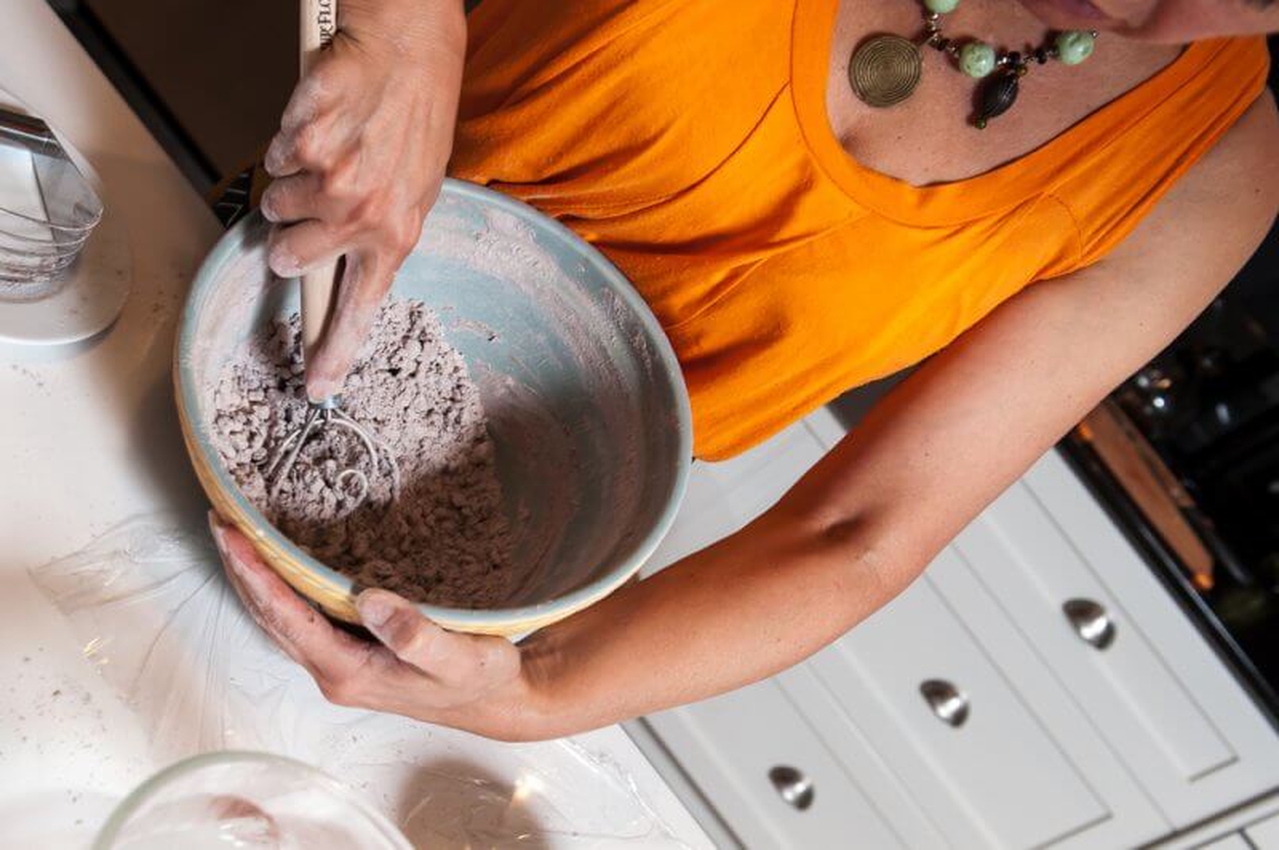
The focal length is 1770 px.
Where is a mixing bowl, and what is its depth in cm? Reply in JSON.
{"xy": [529, 382], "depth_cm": 104.5}
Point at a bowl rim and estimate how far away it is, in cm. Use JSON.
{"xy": [450, 614], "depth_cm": 85.7}
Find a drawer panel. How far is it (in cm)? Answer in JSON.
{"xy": [1115, 667], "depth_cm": 184.2}
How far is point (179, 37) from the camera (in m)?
1.981
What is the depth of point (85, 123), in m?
1.043
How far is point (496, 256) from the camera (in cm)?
101.7
